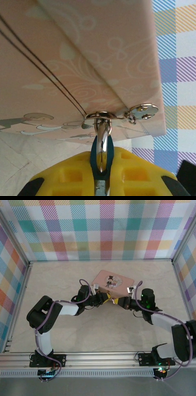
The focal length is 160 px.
Query: Is the gap between the camera and the spot at 112,52 smaller than 3 centimetres? Yes or no?
Result: no
Query: Is the gap between the camera and the padlock at pixel 101,152 smaller than 3 centimetres? Yes or no?
Result: no
Query: Is the gap between the camera and the spot at 139,99 smaller than 4.3 centimetres? Yes or no?
Result: no
Query: Is the gap between the camera and the spot at 17,142 smaller than 30 centimetres? Yes or no?
Result: yes
